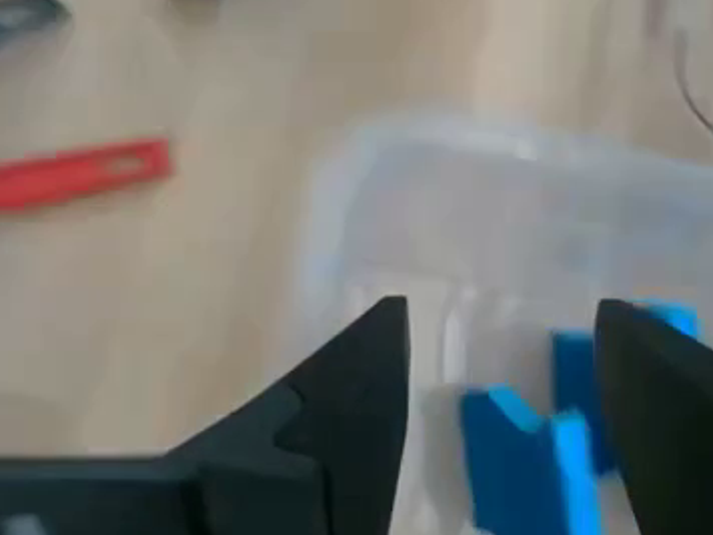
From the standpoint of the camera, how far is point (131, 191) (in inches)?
12.53

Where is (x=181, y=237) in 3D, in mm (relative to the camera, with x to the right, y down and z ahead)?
(-81, -15, 318)

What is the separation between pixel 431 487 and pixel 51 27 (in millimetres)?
286

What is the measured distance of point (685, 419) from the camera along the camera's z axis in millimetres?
70

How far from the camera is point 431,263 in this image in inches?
12.97

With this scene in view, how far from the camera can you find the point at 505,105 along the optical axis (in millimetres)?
346

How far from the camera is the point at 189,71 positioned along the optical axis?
1.079 feet

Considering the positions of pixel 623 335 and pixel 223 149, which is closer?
pixel 623 335

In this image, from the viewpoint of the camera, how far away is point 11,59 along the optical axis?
320 mm

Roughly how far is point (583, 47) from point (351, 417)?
0.346 metres

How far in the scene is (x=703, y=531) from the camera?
67 mm

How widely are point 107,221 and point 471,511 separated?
0.220 m

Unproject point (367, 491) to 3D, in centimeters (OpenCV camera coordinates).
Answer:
(0.2, 2.7, 7.9)

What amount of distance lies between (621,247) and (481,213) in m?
0.082

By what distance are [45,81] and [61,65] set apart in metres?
0.011

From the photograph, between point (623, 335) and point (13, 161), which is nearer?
point (623, 335)

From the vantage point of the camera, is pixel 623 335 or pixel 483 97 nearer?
pixel 623 335

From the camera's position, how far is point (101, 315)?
310 mm

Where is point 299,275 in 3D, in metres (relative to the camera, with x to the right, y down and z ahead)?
(-0.026, 0.004, 0.321)

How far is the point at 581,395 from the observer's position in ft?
0.987

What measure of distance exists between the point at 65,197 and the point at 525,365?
235mm
